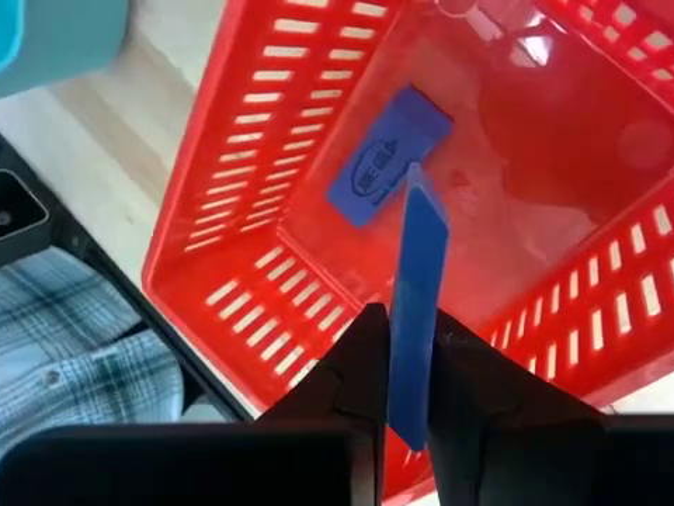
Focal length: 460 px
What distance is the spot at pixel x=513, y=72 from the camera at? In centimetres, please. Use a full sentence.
The camera is separated from the spot at pixel x=513, y=72 by 12.1 centimetres.
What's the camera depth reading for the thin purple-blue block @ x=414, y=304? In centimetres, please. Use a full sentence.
From where the picture was taken, the thin purple-blue block @ x=414, y=304 is about 6.9 centimetres away.
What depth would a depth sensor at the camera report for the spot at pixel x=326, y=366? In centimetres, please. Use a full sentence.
The distance between the camera and the spot at pixel x=326, y=366 comes out to 7.5 centimetres.
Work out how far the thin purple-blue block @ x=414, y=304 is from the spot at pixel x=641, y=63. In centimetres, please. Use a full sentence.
The distance of the thin purple-blue block @ x=414, y=304 from the spot at pixel x=641, y=63 is about 8.6 centimetres.
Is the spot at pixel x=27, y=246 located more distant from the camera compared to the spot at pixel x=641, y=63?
Yes.
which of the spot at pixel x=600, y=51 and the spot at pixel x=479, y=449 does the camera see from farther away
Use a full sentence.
Of the spot at pixel x=600, y=51 and the spot at pixel x=479, y=449, the more remote from the camera is the spot at pixel x=600, y=51.
